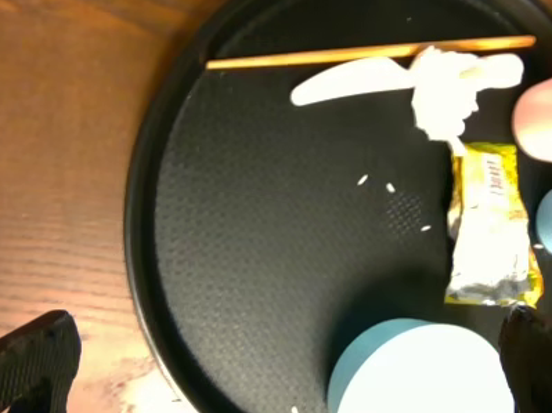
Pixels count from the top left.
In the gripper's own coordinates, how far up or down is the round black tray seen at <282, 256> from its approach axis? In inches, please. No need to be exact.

down by 4

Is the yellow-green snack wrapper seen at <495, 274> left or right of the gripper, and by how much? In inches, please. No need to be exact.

right by 5

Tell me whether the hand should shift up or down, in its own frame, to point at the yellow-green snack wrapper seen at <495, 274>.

down

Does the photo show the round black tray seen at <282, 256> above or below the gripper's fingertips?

above

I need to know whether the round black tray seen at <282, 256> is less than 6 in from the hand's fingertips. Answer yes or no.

no

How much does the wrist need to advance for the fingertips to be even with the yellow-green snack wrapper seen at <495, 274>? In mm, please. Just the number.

171

